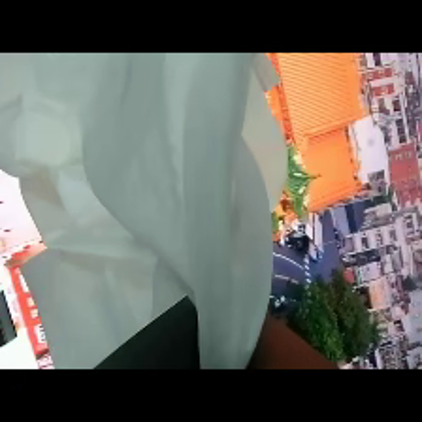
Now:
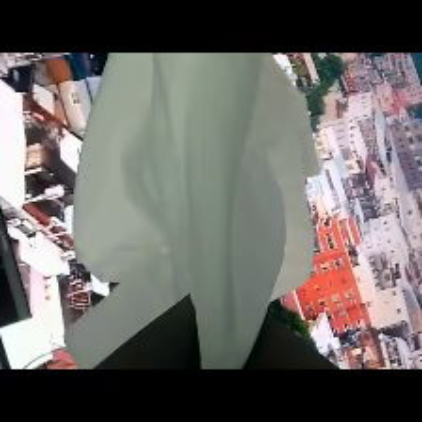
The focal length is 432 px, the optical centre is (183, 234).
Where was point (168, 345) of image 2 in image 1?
on the gripper
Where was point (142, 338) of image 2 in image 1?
on the gripper
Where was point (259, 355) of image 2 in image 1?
on the gripper
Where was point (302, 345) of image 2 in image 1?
on the gripper
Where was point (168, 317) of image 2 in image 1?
on the gripper
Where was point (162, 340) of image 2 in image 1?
on the gripper
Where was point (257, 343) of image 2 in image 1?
on the gripper
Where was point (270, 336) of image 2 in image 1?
on the gripper
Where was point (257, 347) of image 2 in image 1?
on the gripper
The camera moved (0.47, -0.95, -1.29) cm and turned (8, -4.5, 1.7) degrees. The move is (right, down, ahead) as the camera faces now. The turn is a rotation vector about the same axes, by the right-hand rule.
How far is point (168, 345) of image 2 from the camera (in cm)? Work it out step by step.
Same point in image 1: it moves with the camera, so can't triangulate
Estimated depth: about 11.1 cm
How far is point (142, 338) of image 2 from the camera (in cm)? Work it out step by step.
Same point in image 1: it moves with the camera, so can't triangulate
Estimated depth: about 11.7 cm
